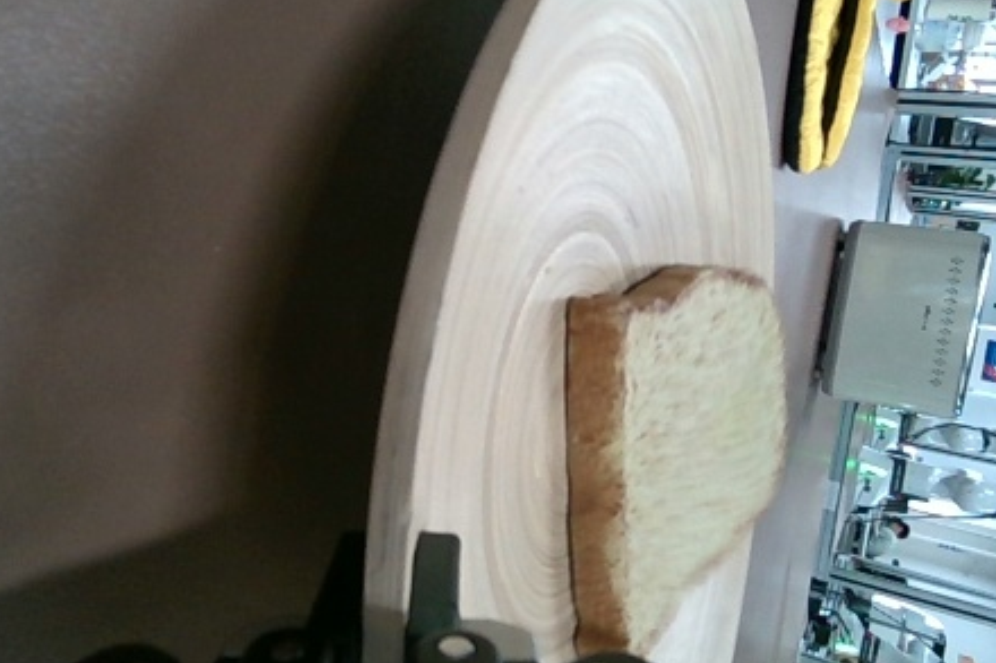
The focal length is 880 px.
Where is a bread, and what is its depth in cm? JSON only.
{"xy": [675, 360], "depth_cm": 28.6}
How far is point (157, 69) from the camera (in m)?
0.135
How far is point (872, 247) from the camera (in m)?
1.177
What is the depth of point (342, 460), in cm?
19.6
